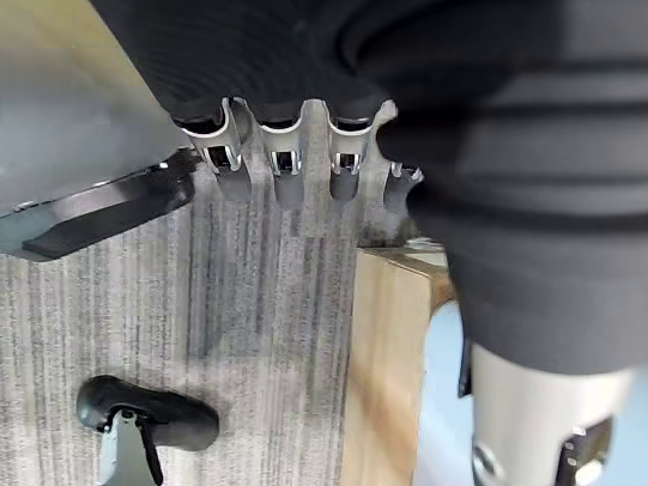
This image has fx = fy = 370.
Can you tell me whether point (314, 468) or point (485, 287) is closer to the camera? Point (485, 287)
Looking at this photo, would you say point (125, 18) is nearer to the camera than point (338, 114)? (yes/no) Yes
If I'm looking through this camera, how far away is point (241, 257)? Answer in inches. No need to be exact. 20 inches
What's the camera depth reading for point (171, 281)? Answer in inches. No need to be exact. 19 inches
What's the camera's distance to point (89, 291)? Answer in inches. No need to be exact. 19 inches
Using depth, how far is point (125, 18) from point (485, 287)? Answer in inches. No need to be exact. 3 inches
